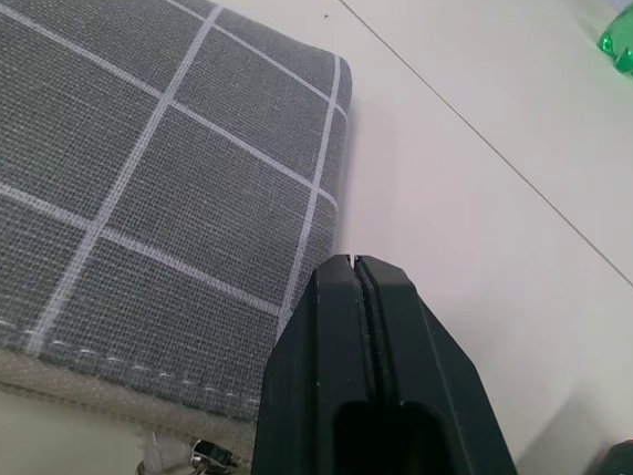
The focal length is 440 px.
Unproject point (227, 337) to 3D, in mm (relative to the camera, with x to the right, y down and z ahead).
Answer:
(-18, 20, 86)

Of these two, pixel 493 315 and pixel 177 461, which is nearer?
pixel 177 461

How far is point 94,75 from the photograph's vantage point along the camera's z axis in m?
0.102

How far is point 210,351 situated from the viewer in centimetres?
8.4

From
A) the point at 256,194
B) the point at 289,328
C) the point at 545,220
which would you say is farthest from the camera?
the point at 545,220

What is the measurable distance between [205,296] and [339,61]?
4.43 inches

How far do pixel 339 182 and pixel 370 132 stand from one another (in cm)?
4.6

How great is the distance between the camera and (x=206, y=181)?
103 mm

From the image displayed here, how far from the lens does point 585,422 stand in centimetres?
13.5

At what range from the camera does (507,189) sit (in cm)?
19.2

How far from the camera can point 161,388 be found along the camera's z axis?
78 millimetres

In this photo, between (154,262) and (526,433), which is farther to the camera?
(526,433)

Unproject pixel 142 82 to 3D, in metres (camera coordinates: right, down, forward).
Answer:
(-0.044, -0.039, 0.108)

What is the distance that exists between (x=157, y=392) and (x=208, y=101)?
0.247ft

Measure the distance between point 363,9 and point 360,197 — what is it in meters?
0.141

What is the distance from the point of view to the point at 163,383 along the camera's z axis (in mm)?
78

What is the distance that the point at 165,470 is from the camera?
7.9 cm

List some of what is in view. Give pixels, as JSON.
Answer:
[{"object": "metal pull ring", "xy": [169, 470]}]
